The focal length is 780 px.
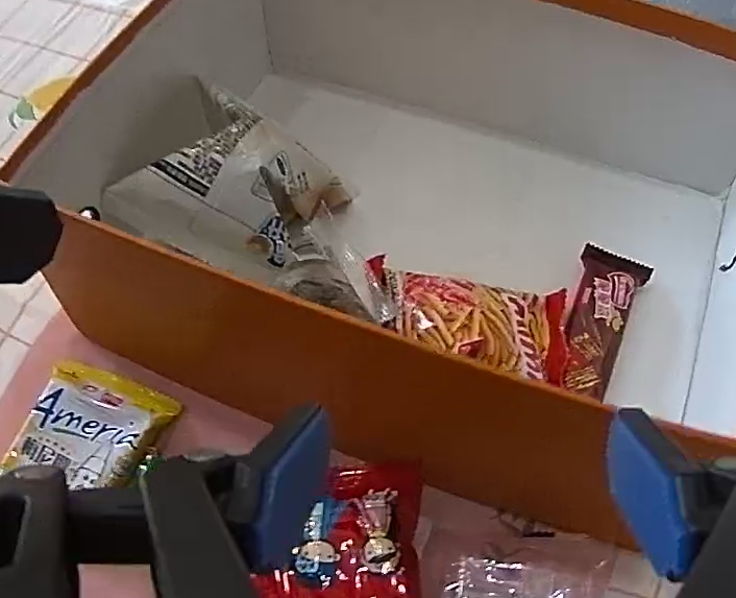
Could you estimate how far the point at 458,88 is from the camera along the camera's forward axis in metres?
0.41

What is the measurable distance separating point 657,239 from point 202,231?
0.23 m

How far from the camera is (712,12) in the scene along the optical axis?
46.09 inches

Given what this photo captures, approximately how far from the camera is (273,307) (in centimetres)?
25.6

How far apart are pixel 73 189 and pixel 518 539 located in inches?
9.57

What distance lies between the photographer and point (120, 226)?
354 mm

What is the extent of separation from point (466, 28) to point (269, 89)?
5.30 inches

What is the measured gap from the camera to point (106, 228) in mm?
265

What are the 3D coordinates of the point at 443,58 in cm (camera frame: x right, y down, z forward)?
(3.9, -13.0, 40.6)

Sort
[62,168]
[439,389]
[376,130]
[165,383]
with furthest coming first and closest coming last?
[376,130]
[165,383]
[62,168]
[439,389]

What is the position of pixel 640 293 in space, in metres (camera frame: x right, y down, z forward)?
(0.135, -0.002, 0.368)

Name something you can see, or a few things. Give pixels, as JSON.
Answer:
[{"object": "clear wrapped pack", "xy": [328, 266]}]

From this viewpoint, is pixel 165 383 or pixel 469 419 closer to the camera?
pixel 469 419

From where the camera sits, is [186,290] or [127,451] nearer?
[186,290]

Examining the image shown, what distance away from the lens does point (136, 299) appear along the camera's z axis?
0.30 m

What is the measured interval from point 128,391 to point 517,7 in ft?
0.87

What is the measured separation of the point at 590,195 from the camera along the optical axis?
40.5cm

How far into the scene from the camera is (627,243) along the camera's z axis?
38.7 cm
